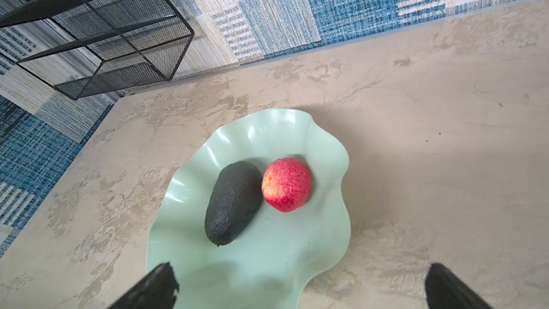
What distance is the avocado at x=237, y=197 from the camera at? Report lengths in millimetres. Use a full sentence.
The camera sees the avocado at x=237, y=197 at a depth of 291 millimetres.
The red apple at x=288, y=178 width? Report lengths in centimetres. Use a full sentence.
The estimated width of the red apple at x=288, y=178 is 5.4 centimetres.
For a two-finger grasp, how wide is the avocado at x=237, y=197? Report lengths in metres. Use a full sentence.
The width across the avocado at x=237, y=197 works out to 0.057 metres.
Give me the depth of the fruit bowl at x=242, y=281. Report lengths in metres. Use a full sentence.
The depth of the fruit bowl at x=242, y=281 is 0.275 metres.
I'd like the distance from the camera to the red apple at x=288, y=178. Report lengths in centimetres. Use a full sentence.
Looking through the camera, the red apple at x=288, y=178 is about 27.6 centimetres away.
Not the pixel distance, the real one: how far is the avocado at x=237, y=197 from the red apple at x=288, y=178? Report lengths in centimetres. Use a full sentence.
The avocado at x=237, y=197 and the red apple at x=288, y=178 sit about 6.4 centimetres from each other.
